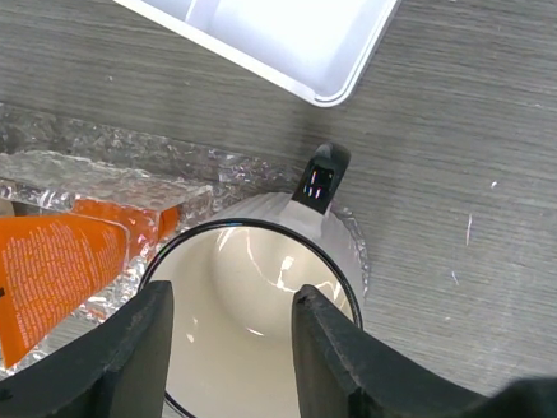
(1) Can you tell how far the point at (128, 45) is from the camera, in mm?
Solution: 298 mm
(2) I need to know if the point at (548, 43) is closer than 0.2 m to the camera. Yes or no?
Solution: No
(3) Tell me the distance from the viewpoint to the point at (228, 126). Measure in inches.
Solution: 12 in
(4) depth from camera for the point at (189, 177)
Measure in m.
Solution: 0.30 m
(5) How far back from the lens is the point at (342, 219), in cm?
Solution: 29 cm
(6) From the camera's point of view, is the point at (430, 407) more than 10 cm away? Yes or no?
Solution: No
